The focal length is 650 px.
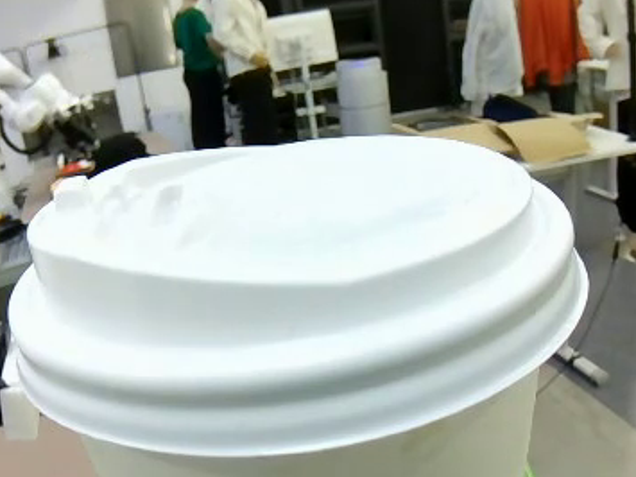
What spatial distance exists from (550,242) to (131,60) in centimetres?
618.6

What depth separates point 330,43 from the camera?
5.17 m

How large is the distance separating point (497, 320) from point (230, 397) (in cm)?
3.0

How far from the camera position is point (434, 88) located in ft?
21.50

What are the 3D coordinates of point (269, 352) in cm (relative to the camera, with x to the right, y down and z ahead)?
(-0.5, 1.2, 6.6)

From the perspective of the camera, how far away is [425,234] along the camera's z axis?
0.240 feet

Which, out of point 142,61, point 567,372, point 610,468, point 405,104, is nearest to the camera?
point 610,468

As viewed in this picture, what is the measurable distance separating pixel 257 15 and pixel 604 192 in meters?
2.56

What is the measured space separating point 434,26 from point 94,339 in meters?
6.78

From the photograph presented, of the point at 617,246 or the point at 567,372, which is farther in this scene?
the point at 617,246

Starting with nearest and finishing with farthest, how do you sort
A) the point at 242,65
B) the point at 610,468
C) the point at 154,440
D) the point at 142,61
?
the point at 154,440, the point at 610,468, the point at 242,65, the point at 142,61

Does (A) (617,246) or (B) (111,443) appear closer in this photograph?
(B) (111,443)

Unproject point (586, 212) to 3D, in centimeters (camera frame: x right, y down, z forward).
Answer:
(165.7, -18.5, 382.4)

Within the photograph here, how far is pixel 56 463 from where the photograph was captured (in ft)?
2.51

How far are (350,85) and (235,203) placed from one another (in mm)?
4760

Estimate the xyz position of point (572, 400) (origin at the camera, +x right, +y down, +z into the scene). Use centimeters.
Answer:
(89.2, 55.0, 211.9)

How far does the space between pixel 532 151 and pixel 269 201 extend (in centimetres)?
182.0

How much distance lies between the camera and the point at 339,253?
70mm

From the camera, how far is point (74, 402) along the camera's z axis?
0.07 meters

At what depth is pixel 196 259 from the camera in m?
0.07

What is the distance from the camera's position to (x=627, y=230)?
10.803ft

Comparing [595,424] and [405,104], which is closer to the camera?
[595,424]

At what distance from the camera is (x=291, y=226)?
7.9 cm
